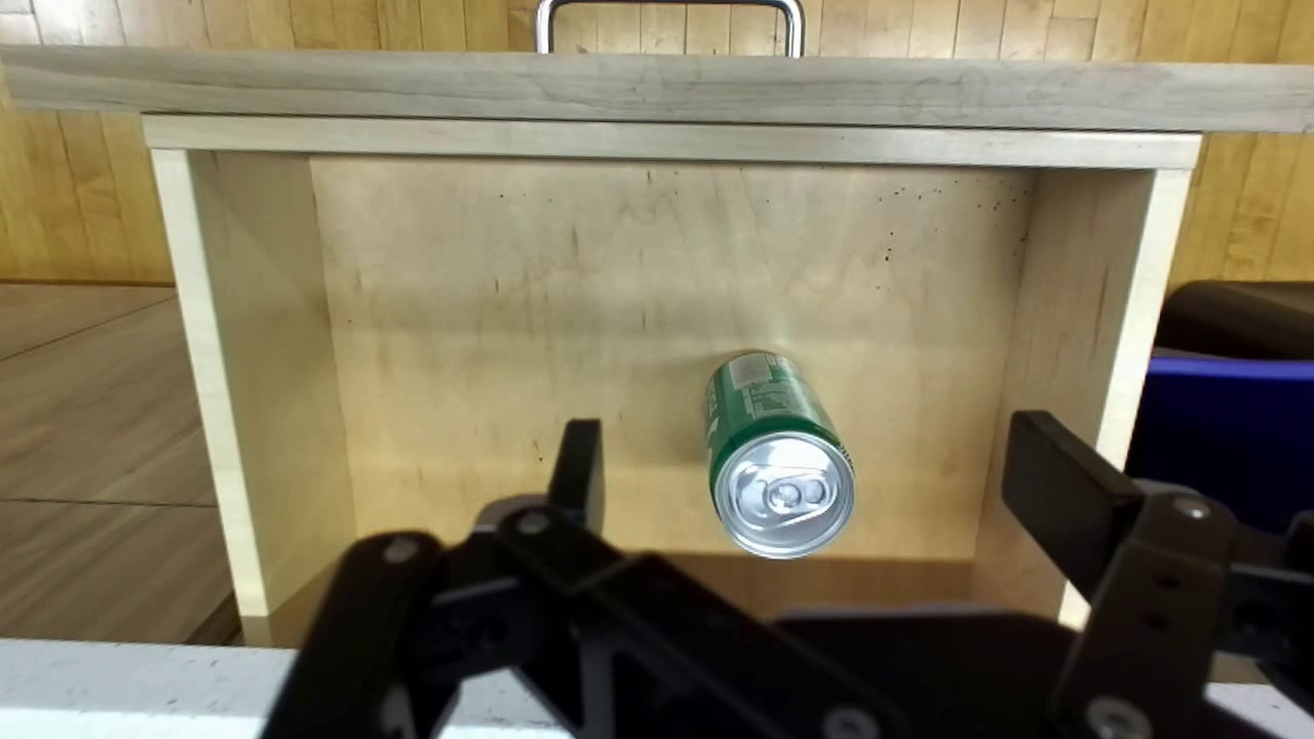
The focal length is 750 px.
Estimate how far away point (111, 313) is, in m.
0.887
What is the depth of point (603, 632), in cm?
9.1
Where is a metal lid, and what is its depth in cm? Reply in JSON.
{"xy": [782, 494], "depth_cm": 28.6}
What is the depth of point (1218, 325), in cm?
96.9
